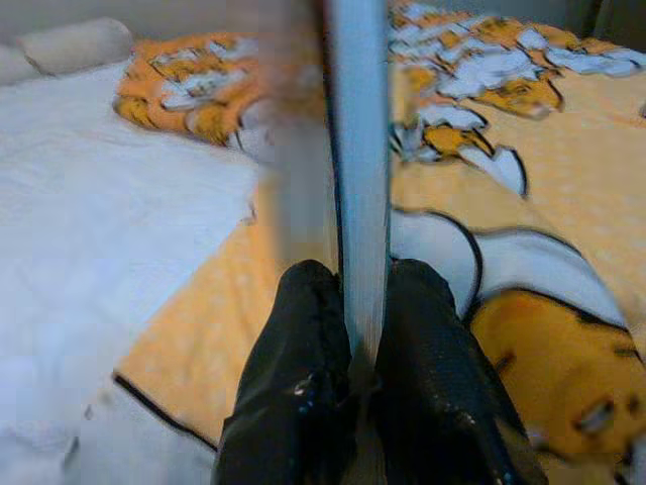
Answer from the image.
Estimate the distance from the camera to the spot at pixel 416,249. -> 32.0 cm
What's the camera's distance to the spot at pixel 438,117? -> 54.7 cm
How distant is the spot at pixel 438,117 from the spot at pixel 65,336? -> 49.0 cm
